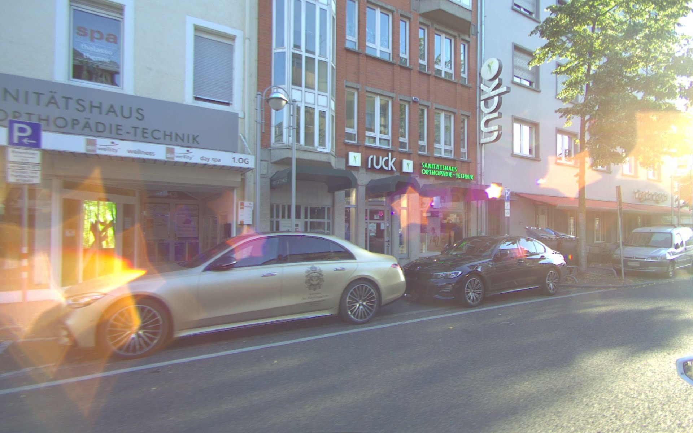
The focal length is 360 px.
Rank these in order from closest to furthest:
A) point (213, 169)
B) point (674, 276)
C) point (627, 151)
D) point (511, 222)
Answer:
point (213, 169)
point (627, 151)
point (674, 276)
point (511, 222)

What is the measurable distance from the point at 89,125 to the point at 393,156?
8.31 metres

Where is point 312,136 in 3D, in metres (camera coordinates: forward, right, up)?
(10.02, -1.02, 2.25)

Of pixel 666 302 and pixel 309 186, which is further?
pixel 309 186

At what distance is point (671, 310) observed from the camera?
21.3ft

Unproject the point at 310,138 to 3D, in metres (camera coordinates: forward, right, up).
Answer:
(12.30, -1.33, 2.70)

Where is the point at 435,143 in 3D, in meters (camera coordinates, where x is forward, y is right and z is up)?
(13.13, 3.17, 2.67)

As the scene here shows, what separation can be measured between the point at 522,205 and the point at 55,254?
53.3ft

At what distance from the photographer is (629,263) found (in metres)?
12.6

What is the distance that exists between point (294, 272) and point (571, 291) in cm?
710

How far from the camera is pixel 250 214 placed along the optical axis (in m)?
9.43

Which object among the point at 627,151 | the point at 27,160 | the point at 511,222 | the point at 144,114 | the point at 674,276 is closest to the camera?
the point at 27,160

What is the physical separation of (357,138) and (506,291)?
19.9 ft

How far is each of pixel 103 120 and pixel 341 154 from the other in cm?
608

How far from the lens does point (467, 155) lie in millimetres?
13929

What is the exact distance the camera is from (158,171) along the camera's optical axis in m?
8.03

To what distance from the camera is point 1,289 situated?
697 centimetres

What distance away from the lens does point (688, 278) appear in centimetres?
1112

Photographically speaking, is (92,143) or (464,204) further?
(464,204)

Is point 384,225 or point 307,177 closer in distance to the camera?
point 307,177

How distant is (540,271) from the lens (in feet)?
28.3

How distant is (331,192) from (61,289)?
6809 millimetres

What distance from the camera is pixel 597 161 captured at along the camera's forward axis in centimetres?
1028
